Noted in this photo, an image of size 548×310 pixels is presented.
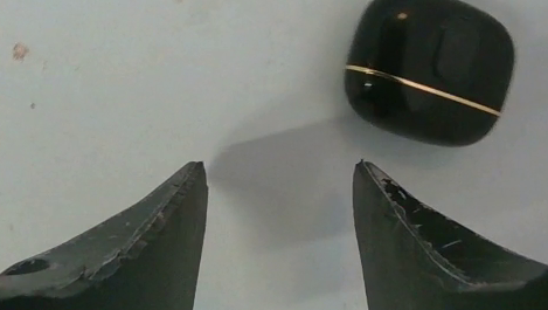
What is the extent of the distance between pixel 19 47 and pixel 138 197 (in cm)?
5.4

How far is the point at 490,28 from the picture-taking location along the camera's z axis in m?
0.15

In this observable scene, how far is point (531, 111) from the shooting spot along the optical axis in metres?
0.18

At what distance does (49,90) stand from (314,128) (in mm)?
79

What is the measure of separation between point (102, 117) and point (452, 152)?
0.12 m

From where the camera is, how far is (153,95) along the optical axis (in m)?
0.15

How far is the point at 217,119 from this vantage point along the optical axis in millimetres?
153

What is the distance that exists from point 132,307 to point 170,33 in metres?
0.09

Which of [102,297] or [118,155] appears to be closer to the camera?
[102,297]

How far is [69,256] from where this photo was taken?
0.263 feet

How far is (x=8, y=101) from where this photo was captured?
138 millimetres

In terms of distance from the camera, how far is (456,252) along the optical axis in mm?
82

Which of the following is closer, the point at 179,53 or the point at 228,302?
the point at 179,53

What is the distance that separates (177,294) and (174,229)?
0.046ft

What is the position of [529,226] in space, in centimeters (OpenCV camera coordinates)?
(9.7, 2.7, 19.1)

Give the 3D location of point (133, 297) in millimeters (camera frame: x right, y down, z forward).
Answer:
(-21, 21, 76)

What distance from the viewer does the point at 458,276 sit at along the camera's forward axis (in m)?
0.07

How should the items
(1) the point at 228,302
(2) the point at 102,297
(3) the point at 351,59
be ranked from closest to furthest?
(2) the point at 102,297 < (3) the point at 351,59 < (1) the point at 228,302

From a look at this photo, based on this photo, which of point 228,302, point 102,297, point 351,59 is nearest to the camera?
point 102,297

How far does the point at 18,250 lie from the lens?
0.483ft

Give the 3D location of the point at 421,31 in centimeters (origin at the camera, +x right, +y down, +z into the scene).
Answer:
(4.3, -3.6, 14.2)

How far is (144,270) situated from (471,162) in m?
0.13

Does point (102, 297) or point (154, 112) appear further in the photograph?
point (154, 112)
